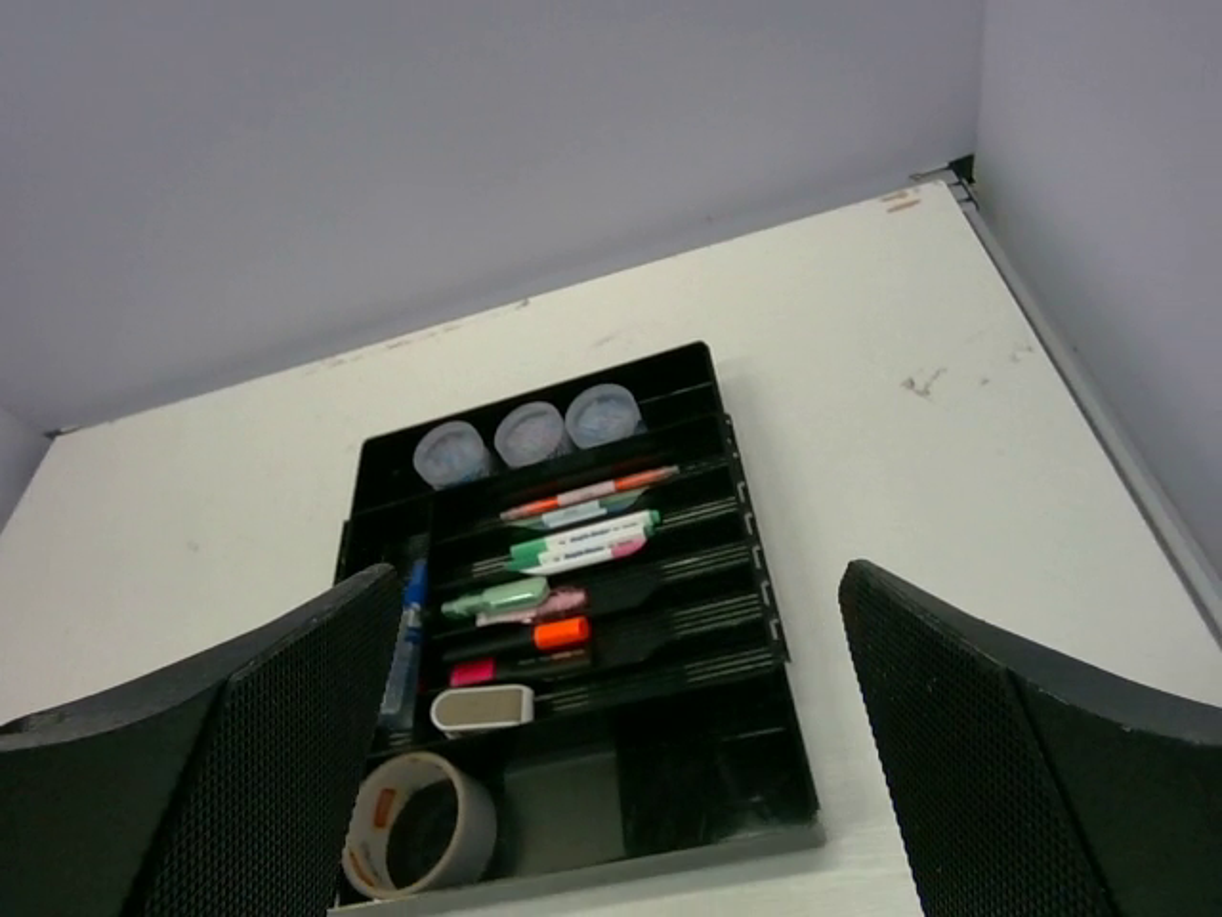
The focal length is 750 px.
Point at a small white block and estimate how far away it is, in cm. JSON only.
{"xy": [482, 709], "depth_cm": 49.8}
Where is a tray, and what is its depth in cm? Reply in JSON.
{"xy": [631, 853], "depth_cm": 44.7}
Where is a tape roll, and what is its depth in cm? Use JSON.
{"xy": [421, 824], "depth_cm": 49.9}
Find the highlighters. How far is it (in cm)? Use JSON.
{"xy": [493, 598], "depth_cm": 55.8}
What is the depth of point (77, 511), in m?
0.843
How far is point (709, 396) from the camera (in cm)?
61.1
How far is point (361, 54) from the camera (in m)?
0.648
